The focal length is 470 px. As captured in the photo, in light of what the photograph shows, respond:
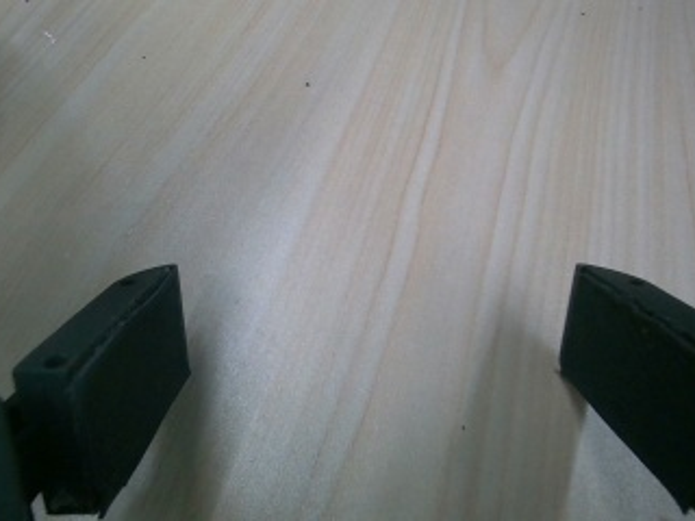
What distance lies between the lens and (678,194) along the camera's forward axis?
130 millimetres

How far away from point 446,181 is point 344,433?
71 millimetres

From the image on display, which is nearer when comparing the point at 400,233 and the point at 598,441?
the point at 598,441

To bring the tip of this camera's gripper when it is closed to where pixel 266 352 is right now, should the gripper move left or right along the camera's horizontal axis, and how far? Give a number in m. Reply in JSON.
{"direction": "left", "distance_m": 0.023}

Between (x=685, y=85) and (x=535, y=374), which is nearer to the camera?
(x=535, y=374)

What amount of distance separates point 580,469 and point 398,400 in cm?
3.8

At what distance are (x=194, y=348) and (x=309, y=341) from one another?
25 mm

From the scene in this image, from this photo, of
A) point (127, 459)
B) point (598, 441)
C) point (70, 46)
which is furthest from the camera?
point (70, 46)

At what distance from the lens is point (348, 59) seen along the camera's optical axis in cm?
15.0

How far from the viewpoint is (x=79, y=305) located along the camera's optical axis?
0.106 meters

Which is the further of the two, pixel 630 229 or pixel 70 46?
pixel 70 46

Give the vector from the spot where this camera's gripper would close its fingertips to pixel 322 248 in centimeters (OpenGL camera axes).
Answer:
(-1.1, 1.0, -0.3)

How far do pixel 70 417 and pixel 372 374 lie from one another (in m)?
0.061

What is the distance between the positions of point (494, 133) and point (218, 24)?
9.7 centimetres

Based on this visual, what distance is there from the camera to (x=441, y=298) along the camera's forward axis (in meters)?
0.112

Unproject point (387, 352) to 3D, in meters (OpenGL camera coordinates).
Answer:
(0.009, -0.020, -0.105)

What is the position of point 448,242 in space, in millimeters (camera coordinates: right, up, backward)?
(25, 5, -119)

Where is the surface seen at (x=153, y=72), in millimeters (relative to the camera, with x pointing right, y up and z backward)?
(-60, 58, -143)

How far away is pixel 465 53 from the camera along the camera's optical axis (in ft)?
0.503

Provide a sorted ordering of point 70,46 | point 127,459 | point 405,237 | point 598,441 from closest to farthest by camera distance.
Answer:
point 127,459 → point 598,441 → point 405,237 → point 70,46

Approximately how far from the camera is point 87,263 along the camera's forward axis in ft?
0.365

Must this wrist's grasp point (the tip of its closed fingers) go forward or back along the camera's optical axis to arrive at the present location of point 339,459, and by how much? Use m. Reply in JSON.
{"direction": "back", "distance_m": 0.020}

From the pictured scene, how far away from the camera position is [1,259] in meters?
0.110

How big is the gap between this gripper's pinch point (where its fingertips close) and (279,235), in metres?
0.026

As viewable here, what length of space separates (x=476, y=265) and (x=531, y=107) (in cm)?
5.9

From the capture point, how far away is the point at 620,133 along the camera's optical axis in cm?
13.9

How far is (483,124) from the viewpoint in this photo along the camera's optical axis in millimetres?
139
